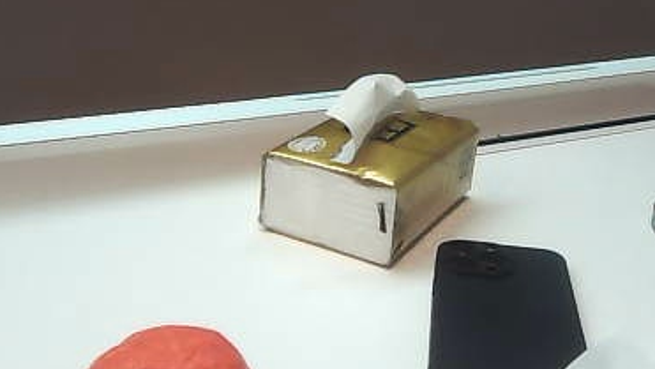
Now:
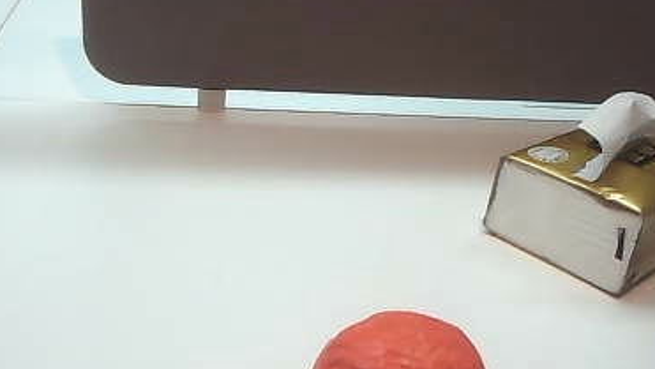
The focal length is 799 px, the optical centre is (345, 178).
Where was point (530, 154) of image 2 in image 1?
[290, 147]
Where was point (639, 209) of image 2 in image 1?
[393, 182]
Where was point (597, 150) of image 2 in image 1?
[349, 134]
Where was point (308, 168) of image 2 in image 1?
[74, 197]
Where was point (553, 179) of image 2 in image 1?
[313, 167]
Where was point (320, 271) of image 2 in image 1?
[92, 301]
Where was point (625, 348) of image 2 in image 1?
[398, 315]
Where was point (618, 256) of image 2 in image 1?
[383, 230]
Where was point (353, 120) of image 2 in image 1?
[122, 140]
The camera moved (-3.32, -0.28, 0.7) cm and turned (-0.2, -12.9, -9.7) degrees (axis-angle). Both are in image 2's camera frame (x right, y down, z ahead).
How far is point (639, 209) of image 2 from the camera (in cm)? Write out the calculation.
Same point in image 1: (393, 182)
Lens distortion: small
With the camera's turn undone = (393, 182) rotated by (0.2, 12.9, 9.7) degrees = (577, 203)
Shift in x = 577 − 639 = -62 px
Pixels from centre = 577 − 345 = 232 px
Depth = (focal length × move right − pixels from centre × move ahead) ÷ shift = (799 × (-3.32) − 232 × 0.7) ÷ (-62) = (-2652.68 − 162.4) ÷ (-62) = -2815.08 ÷ (-62) = 45.4 cm
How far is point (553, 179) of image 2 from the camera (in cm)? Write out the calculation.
Same point in image 1: (313, 167)
Lens distortion: small
With the camera's turn undone = (313, 167) rotated by (0.2, 12.9, 9.7) degrees = (496, 174)
Shift in x = 496 − 553 = -57 px
Pixels from centre = 496 − 345 = 151 px
Depth = (focal length × move right − pixels from centre × move ahead) ÷ shift = (799 × (-3.32) − 151 × 0.7) ÷ (-57) = (-2652.68 − 105.7) ÷ (-57) = -2758.38 ÷ (-57) = 48.4 cm
